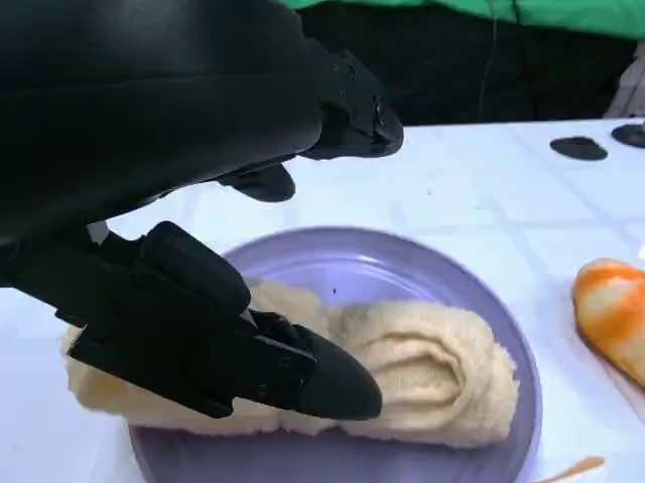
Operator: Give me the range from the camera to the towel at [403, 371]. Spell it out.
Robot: one hundred fifty-three millimetres
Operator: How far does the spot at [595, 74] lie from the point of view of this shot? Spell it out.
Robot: six hundred ninety-seven millimetres
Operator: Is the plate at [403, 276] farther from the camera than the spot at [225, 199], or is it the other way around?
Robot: the spot at [225, 199]
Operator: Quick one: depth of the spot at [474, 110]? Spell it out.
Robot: seven hundred sixty-three millimetres
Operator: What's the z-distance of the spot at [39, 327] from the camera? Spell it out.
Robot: two hundred forty-seven millimetres
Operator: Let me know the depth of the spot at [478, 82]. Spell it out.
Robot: seven hundred thirty-one millimetres
